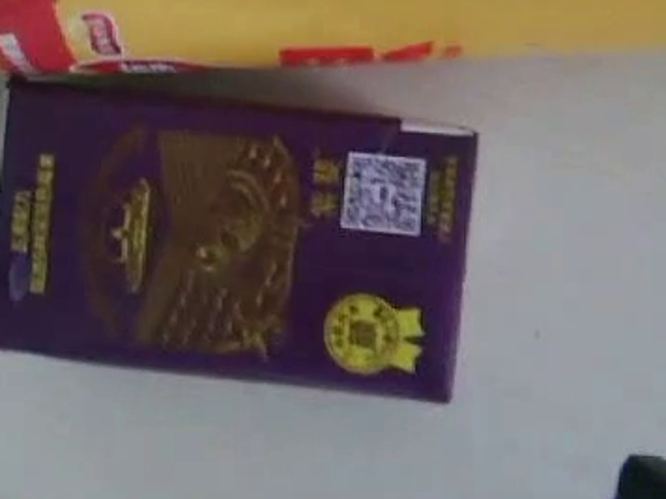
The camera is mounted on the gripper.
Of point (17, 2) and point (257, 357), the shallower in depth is point (17, 2).
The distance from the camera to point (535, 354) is eight inches.
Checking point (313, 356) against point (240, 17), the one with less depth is point (240, 17).
